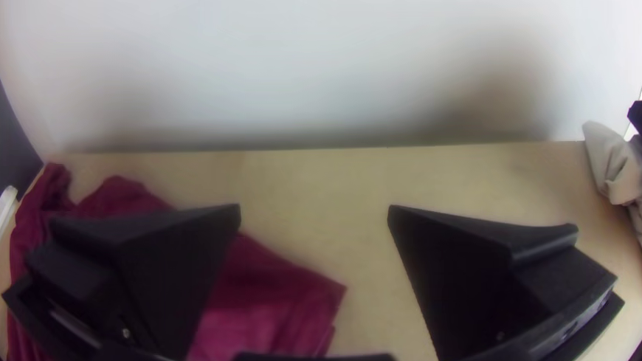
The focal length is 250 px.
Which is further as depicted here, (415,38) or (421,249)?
(415,38)

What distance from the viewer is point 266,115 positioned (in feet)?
1.228

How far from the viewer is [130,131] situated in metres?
0.422

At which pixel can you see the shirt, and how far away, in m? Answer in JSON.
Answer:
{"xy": [268, 301], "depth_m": 0.139}

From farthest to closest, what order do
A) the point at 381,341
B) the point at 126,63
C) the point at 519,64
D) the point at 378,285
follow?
the point at 126,63 > the point at 519,64 > the point at 378,285 > the point at 381,341

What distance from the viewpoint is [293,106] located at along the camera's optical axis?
35.9 cm

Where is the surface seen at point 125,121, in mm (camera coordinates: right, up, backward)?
(-409, 108, -404)

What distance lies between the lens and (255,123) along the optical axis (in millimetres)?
386

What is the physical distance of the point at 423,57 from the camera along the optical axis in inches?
11.19

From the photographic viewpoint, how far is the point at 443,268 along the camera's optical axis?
0.232 feet

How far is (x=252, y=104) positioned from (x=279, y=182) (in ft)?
0.608

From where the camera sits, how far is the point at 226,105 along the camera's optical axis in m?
0.364

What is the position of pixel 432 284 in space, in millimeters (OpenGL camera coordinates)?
(38, -37, -76)

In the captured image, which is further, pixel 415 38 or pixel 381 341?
pixel 415 38

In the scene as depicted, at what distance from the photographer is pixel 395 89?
1.065 feet

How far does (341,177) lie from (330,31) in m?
0.185

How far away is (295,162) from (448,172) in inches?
5.83

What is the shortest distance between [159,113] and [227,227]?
41.0cm
